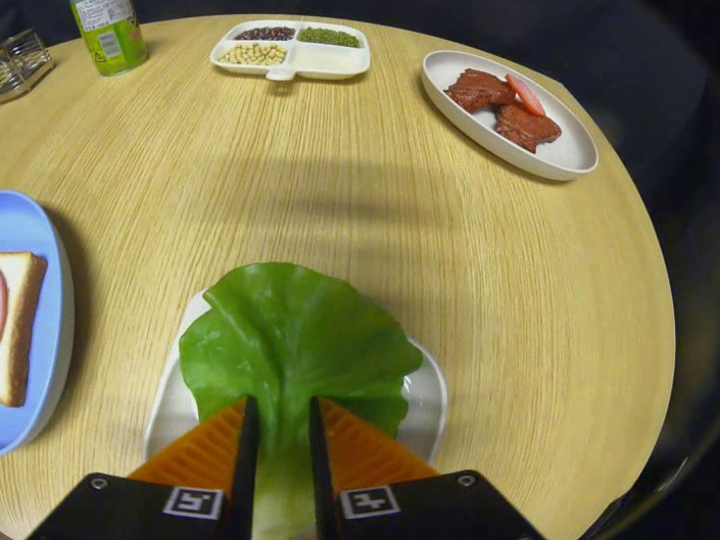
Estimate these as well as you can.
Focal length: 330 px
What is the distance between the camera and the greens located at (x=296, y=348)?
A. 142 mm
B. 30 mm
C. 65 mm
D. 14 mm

A

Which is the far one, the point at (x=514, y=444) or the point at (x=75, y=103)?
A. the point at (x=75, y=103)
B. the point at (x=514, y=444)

A

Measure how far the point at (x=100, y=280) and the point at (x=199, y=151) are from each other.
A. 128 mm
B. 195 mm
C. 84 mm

A

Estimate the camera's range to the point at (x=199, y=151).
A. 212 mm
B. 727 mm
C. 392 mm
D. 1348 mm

A

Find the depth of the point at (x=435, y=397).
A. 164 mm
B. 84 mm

A

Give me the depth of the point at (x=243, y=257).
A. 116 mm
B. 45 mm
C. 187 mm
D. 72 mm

C

